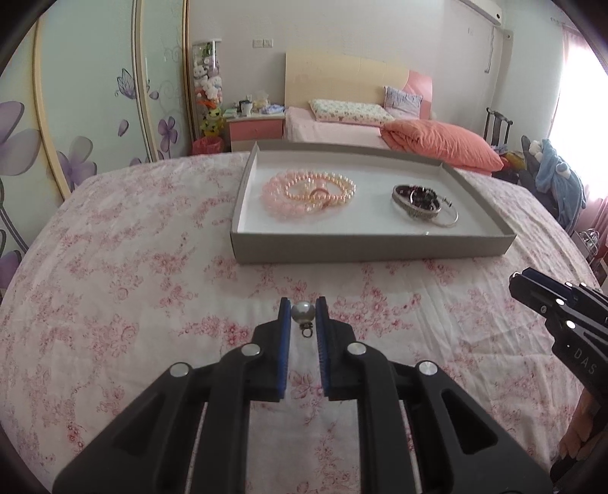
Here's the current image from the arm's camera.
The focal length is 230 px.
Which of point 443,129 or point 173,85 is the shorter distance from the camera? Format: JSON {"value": "point 443,129"}
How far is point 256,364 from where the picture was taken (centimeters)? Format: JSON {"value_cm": 6.9}
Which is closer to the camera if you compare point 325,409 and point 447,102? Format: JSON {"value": "point 325,409"}
